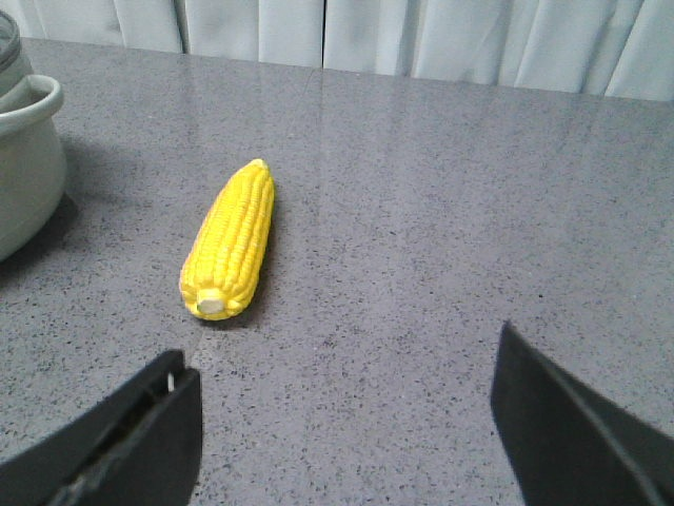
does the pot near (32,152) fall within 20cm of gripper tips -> no
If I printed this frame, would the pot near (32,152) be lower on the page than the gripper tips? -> no
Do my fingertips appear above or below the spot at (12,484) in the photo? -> above
